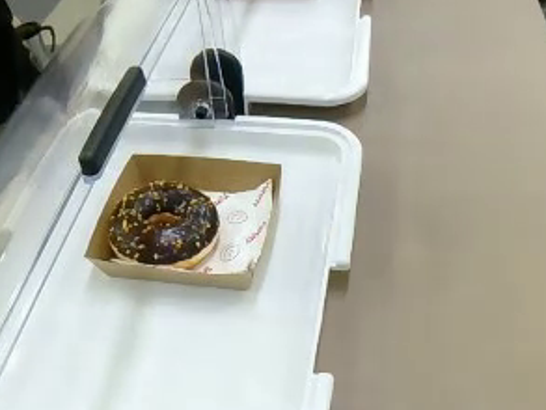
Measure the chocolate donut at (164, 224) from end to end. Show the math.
True span ≈ 9.2 cm
Edges: (110, 217), (217, 230)
Span in pixels = sqrt((217 - 110)^2 + (230 - 217)^2) = 108 px
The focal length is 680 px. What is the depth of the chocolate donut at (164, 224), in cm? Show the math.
Depth = focal length * true span / span in pixels = 680 * 9.2 / 108 = 57.9 cm
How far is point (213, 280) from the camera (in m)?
0.524
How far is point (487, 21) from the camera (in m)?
0.793
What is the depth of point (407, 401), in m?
0.464
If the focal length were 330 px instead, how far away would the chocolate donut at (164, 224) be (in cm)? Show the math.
Depth = focal length * true span / span in pixels = 330 * 9.2 / 108 = 28.1 cm
